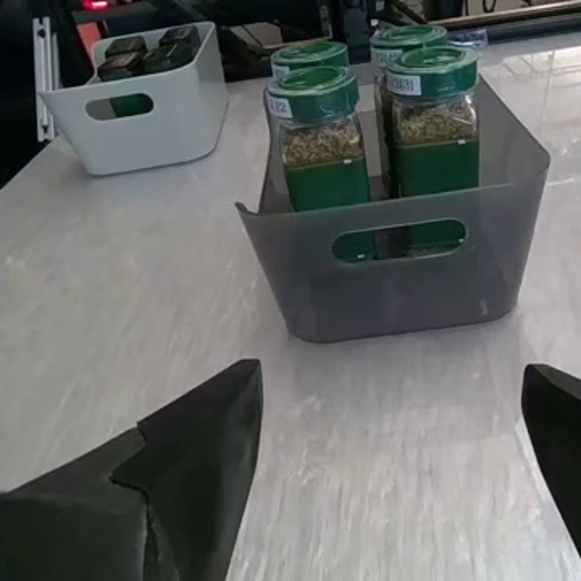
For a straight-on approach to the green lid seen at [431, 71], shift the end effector 3.2 cm to the right and 6.8 cm up.
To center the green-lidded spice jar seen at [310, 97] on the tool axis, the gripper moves 2.6 cm to the left and 5.6 cm up.
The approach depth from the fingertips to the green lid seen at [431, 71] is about 17.3 cm.
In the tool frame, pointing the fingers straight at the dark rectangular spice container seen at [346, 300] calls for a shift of 0.9 cm to the left and 3.7 cm down.
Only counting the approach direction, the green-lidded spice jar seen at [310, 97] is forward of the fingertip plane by 16.8 cm.
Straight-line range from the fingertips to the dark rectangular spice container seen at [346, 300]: 14.6 cm.
